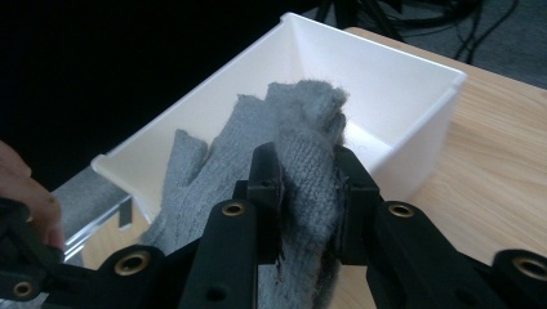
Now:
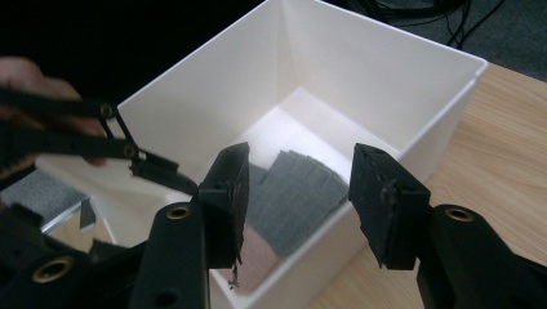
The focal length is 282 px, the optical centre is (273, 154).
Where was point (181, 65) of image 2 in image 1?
[208, 83]
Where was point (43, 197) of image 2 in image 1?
[74, 208]
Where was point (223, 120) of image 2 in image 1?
hidden
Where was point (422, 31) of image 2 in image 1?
[432, 40]
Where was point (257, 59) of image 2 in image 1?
[272, 76]
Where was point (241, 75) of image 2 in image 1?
[259, 90]
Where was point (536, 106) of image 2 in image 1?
[529, 109]
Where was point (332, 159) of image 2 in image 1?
hidden
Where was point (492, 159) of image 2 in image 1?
[488, 158]
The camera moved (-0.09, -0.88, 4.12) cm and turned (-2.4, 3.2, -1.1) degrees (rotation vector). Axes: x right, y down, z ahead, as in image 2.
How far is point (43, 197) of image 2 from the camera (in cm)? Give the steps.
Same point in image 1: (74, 208)
Lens distortion: small
Corrected for the turn = (74, 208) rotated by (2.4, -3.2, 1.1) degrees = (50, 194)
Disparity in x = 50 - 43 = 7 px, too small to triangulate
Depth by eye ≈ 129.2 cm
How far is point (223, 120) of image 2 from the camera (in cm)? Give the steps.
Same point in image 1: hidden, so can't triangulate
Depth by eye ≈ 34.6 cm
